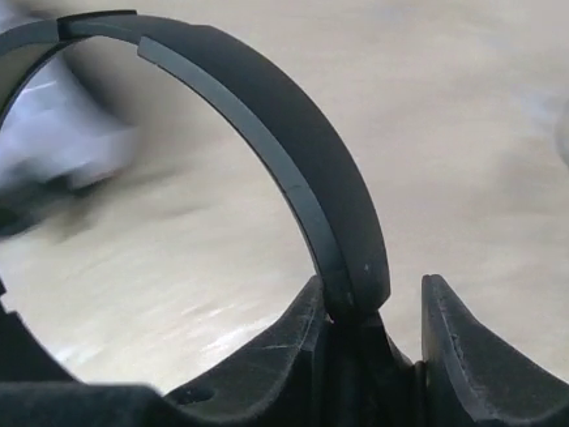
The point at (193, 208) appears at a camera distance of 37.5cm.
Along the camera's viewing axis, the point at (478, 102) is 33.0cm out.
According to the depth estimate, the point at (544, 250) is 31.4cm from the camera.
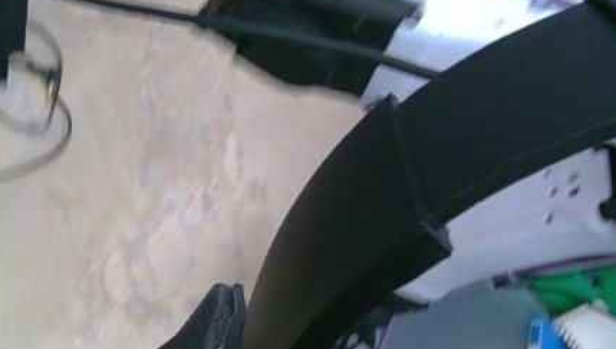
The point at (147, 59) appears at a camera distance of 59.5cm.
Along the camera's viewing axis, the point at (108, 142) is 54.1cm out.
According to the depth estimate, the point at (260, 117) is 67.7cm from the camera.
